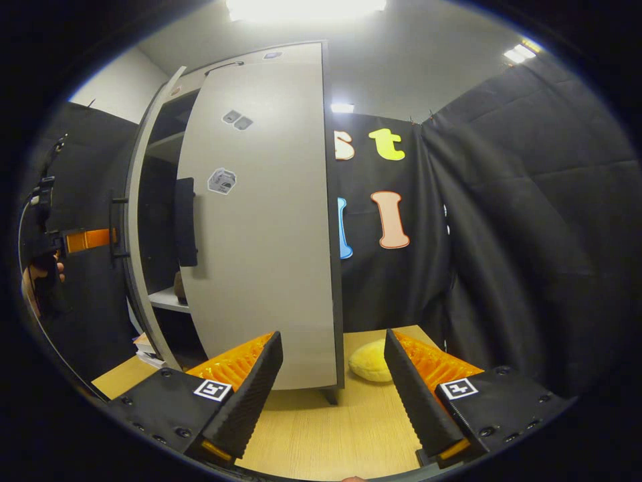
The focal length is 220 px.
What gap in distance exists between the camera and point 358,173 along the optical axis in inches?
41.65

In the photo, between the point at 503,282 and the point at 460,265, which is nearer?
the point at 503,282

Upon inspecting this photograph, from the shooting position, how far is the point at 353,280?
3.224 feet

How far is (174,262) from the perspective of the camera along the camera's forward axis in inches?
22.21

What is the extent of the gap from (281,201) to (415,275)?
0.922 meters

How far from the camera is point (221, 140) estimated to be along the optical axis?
0.917ft

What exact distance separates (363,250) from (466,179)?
2.198ft

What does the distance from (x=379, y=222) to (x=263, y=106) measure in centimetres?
83.5

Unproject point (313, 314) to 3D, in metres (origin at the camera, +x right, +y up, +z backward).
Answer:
(-0.014, -0.138, -0.333)

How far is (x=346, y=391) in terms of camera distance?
44.5 centimetres

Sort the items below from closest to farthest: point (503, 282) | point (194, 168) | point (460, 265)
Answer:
point (194, 168), point (503, 282), point (460, 265)

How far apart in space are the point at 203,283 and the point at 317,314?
19.4 centimetres

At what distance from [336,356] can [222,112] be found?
21.04 inches

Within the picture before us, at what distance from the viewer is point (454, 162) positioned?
90.8 centimetres

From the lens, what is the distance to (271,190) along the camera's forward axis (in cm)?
30.8

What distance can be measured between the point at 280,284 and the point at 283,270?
0.026m

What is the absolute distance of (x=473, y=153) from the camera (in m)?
0.761

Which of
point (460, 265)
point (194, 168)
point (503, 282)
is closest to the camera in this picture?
point (194, 168)

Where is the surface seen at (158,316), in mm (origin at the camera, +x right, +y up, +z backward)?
(-440, -224, -417)

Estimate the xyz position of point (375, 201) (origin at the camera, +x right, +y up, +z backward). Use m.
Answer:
(0.269, 0.225, -1.023)

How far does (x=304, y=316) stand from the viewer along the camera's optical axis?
0.331 metres

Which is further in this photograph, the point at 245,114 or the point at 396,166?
the point at 396,166

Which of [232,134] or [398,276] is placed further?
[398,276]
